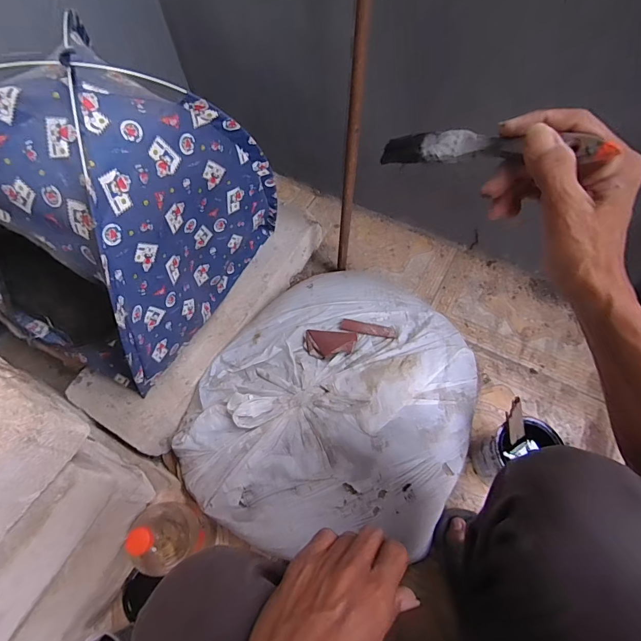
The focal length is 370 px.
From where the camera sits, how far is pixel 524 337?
30.96 inches

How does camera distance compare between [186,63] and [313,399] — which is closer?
[313,399]

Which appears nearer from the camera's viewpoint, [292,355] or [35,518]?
[35,518]

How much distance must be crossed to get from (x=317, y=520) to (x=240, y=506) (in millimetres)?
123

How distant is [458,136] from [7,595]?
2.095ft

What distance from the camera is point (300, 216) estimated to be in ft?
2.795

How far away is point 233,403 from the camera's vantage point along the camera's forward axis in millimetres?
618

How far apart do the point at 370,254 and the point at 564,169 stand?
67.6 centimetres

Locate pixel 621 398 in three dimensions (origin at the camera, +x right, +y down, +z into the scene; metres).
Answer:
(0.246, 0.064, 0.305)

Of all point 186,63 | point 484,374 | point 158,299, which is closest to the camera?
point 158,299

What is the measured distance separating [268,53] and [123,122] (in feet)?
1.719

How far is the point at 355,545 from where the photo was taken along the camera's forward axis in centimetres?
27.3

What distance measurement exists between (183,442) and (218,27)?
2.800ft

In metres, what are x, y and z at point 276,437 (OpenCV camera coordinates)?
(-0.071, 0.191, 0.609)

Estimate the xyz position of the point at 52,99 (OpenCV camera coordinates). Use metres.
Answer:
(-0.277, -0.228, 0.383)

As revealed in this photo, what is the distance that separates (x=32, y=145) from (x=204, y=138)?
0.605ft

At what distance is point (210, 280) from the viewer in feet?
2.202

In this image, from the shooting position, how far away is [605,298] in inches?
10.47

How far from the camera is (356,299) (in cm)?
71.9

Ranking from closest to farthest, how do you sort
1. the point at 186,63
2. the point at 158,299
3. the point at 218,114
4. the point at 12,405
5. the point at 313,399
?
the point at 12,405 → the point at 218,114 → the point at 158,299 → the point at 313,399 → the point at 186,63

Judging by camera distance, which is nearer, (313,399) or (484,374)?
(313,399)

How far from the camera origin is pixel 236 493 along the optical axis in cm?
58.6

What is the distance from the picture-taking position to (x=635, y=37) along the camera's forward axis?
1.597ft
